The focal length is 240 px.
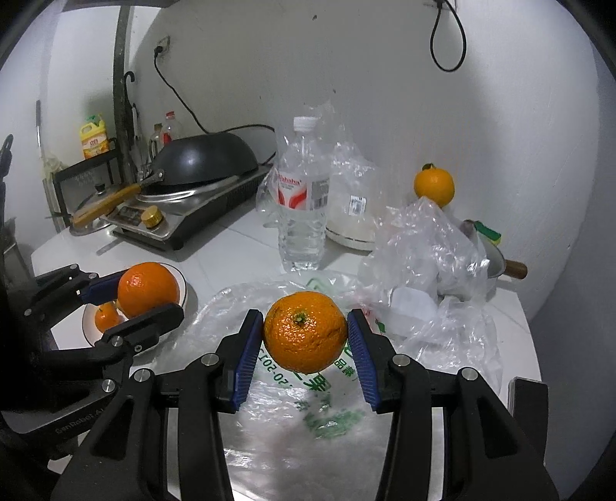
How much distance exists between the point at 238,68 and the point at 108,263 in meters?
0.657

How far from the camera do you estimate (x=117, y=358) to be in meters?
0.080

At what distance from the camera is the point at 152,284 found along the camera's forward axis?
120mm

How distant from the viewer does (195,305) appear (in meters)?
0.302

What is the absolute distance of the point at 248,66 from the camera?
0.543m

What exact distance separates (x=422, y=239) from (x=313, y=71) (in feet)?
1.786

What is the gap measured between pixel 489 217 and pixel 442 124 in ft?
0.905

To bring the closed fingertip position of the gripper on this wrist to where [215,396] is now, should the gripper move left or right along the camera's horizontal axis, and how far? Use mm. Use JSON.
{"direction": "left", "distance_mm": 30}

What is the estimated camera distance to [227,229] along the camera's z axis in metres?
0.489

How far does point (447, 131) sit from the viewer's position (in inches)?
17.50

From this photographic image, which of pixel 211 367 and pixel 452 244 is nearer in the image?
pixel 211 367

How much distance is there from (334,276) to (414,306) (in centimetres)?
9.8

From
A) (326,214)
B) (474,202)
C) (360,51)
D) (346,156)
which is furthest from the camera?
(474,202)

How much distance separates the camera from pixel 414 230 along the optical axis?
239 millimetres

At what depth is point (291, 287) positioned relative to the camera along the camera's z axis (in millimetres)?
290

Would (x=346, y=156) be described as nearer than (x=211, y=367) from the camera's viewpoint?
No

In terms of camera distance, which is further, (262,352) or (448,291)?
(262,352)

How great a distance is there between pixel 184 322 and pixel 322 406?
19.7cm

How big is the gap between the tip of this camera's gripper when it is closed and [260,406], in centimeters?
13.5

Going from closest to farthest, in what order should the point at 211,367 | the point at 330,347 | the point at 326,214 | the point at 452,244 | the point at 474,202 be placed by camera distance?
the point at 211,367, the point at 330,347, the point at 452,244, the point at 326,214, the point at 474,202

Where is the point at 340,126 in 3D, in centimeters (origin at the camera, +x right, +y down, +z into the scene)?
(7.1, -24.8, 42.1)

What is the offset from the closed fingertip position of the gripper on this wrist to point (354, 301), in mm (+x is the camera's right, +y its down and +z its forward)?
(52, 16, 116)

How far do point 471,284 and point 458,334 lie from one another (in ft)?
0.178

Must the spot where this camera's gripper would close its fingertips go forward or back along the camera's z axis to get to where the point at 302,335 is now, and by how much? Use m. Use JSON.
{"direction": "back", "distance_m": 0.027}

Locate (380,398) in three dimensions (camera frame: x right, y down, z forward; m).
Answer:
(0.024, 0.047, 0.063)

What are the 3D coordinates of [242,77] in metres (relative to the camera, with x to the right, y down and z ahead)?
(-0.190, -0.537, 0.568)

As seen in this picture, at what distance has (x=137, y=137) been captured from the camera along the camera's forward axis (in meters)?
0.819
